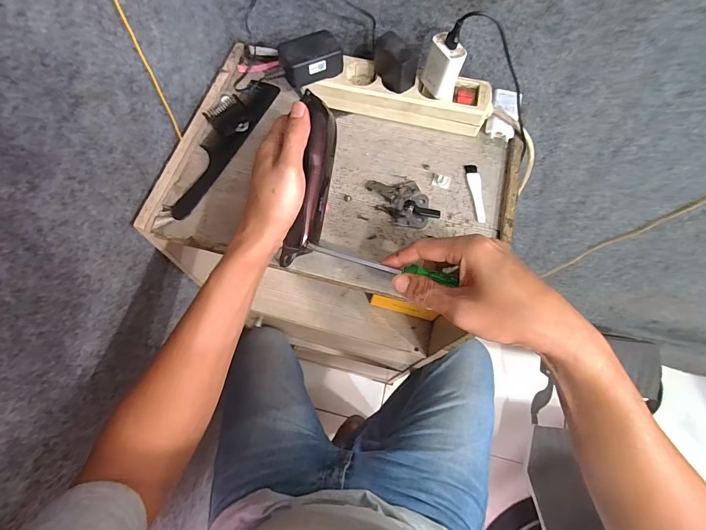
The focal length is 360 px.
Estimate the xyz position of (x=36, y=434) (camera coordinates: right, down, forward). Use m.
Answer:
(-0.295, 0.158, 0.335)

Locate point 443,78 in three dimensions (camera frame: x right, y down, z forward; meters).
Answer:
(0.100, -0.205, 0.394)

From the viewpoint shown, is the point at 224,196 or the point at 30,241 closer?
the point at 30,241

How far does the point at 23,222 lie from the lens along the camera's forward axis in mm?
276

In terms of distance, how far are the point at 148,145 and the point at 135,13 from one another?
11.8cm

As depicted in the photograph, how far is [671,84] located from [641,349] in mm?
754

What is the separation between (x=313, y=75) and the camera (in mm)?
412

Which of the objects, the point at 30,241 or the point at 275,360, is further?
the point at 275,360

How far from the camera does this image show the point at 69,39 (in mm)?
274

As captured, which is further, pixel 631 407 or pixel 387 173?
pixel 387 173

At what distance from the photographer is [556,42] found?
39.6cm

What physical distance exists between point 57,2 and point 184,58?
16.1 centimetres

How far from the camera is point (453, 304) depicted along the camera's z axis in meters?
0.280

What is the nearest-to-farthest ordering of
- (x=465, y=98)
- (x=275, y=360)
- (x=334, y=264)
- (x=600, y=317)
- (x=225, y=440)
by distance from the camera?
(x=334, y=264) → (x=465, y=98) → (x=225, y=440) → (x=275, y=360) → (x=600, y=317)

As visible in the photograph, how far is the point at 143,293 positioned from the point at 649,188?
74.3 centimetres

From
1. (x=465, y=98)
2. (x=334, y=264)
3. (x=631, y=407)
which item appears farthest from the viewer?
(x=465, y=98)

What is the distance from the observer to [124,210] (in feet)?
1.226

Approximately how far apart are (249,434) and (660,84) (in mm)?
740

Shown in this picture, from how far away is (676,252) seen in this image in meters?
0.624

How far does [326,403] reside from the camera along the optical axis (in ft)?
3.900

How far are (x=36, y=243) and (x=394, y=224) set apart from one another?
325 millimetres

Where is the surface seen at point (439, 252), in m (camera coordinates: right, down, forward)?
(0.072, -0.010, 0.298)

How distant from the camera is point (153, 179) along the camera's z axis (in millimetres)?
405
